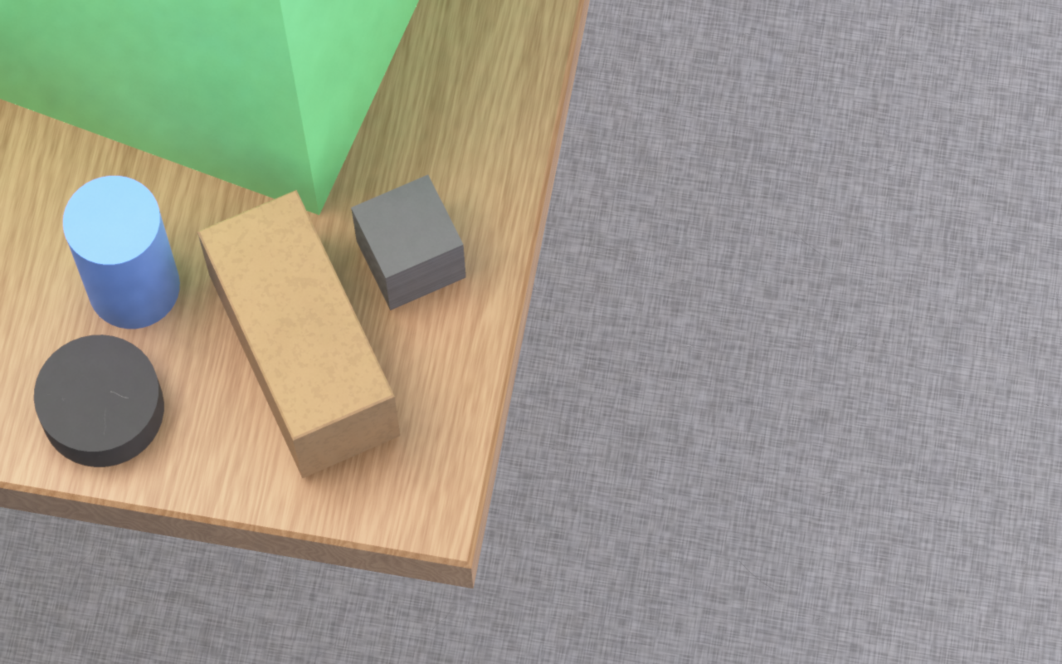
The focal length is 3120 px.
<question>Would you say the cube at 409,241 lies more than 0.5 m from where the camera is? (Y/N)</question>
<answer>Y</answer>
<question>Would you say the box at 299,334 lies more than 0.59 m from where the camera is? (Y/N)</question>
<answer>Y</answer>
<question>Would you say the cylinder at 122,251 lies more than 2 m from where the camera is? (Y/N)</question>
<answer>N</answer>
